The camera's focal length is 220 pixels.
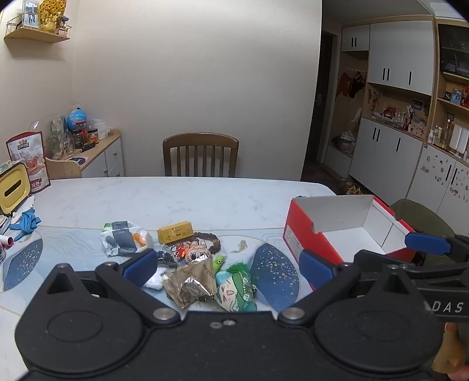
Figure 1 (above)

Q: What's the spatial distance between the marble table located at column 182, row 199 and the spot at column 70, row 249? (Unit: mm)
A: 344 mm
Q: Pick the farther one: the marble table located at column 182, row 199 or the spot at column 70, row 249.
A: The marble table located at column 182, row 199
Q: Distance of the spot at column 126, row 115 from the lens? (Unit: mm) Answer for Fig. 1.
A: 1166 mm
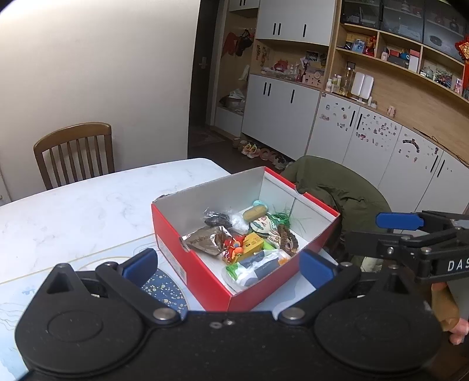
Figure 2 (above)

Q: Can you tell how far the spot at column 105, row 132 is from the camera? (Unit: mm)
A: 936 mm
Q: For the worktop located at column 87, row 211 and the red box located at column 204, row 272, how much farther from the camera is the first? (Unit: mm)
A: 188 mm
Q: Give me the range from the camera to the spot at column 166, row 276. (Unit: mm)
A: 351 mm
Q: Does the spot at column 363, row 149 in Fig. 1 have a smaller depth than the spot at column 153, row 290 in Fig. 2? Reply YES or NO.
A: NO
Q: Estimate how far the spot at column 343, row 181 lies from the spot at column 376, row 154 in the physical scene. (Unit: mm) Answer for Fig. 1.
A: 601 mm
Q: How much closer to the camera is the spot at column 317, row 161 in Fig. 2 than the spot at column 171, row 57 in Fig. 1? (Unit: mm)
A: 250 mm
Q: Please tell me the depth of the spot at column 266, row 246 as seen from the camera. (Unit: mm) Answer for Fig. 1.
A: 480 mm
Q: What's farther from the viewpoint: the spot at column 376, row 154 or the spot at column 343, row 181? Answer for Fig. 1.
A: The spot at column 343, row 181
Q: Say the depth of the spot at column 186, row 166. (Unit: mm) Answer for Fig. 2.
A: 664 mm
